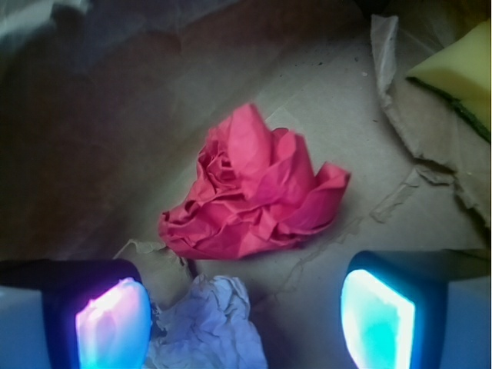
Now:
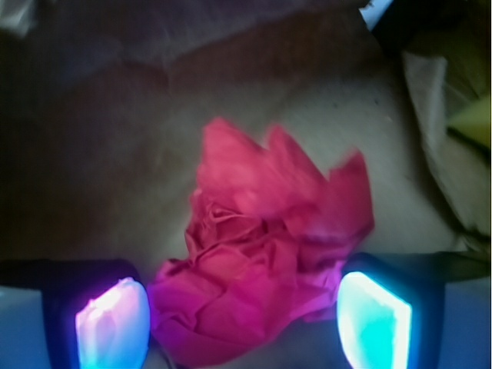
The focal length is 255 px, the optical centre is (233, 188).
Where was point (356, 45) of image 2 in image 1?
[339, 11]
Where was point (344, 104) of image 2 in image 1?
[327, 62]
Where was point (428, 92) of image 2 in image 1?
[382, 45]
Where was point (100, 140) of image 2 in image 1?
[131, 90]
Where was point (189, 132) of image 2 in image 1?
[198, 86]
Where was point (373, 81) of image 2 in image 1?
[354, 42]
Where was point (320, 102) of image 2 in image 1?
[307, 61]
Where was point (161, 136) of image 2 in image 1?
[176, 89]
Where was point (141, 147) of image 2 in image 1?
[161, 97]
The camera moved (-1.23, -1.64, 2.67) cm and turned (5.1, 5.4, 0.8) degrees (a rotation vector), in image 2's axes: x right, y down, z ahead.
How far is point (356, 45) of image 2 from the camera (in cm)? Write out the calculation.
Same point in image 1: (339, 11)
Lens distortion: too large to triangulate
Estimated depth ≈ 10.2 cm
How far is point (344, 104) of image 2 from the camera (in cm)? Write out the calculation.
Same point in image 1: (327, 62)
Lens distortion: small
Without the rotation = (327, 62) rotated by (-5.1, -5.4, -0.8) degrees = (296, 91)
Disparity in x = 296 - 344 = -48 px
Pixels from centre = 296 - 233 = 63 px
Depth = (focal length * move right - pixels from centre * move ahead) / disparity = (255 * (-1.23) - 63 * 2.67) / (-48) = (-313.65 - 168.21) / (-48) = -481.86 / (-48) = 10.0 cm
